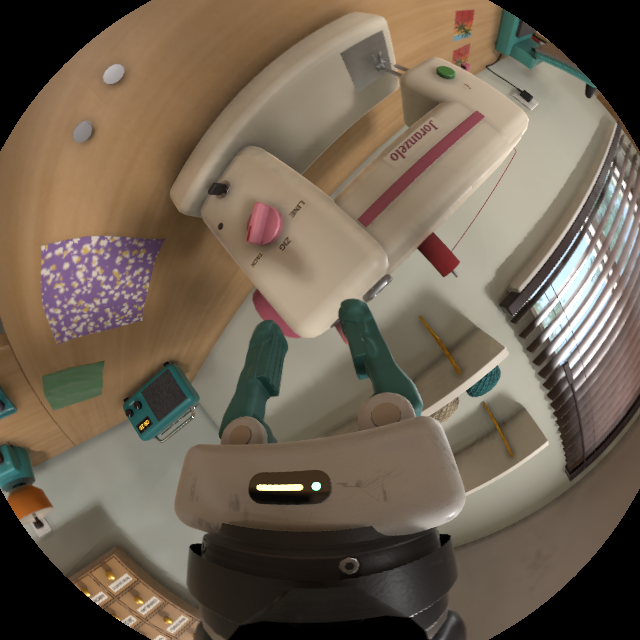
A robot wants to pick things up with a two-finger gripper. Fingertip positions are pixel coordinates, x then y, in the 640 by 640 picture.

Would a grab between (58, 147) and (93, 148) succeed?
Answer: No

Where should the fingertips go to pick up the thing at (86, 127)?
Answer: [[65, 128], [99, 134]]

